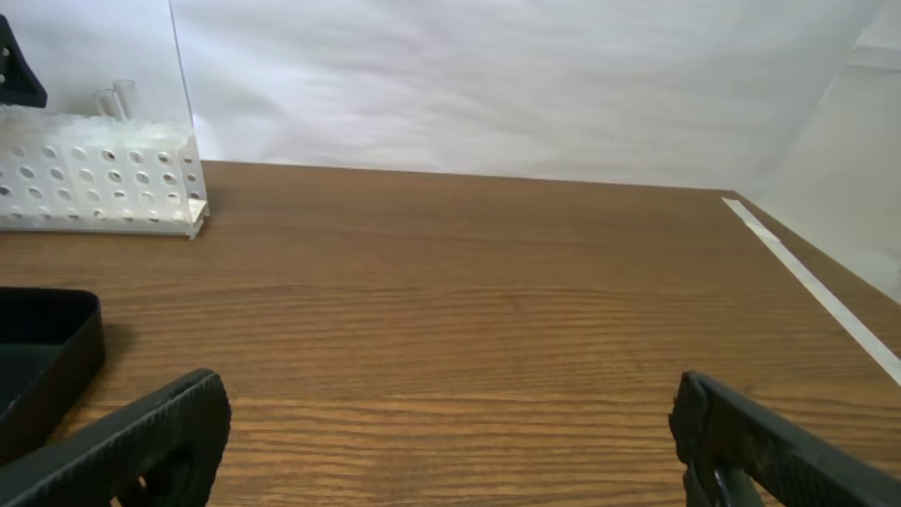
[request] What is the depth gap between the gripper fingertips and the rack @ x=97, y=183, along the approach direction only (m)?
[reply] ~0.299 metres.
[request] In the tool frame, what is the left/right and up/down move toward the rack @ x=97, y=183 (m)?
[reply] 0.308 metres left; 0.057 metres down.
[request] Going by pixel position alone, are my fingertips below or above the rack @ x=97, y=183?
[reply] Below.
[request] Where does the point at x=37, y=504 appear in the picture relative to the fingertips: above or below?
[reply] Below.
